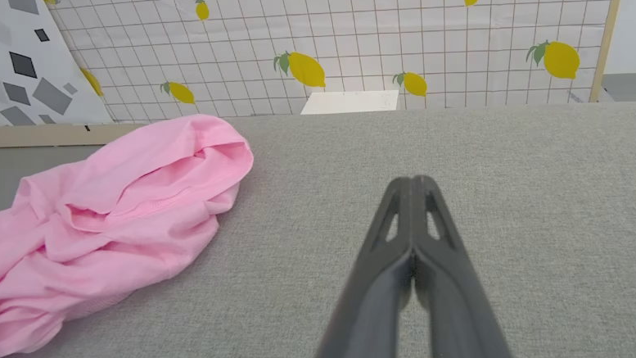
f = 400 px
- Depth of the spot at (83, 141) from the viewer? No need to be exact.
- Around 127 cm.
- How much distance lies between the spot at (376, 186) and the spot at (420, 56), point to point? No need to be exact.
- Best guess: 63 cm.
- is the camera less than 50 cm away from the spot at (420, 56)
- No.
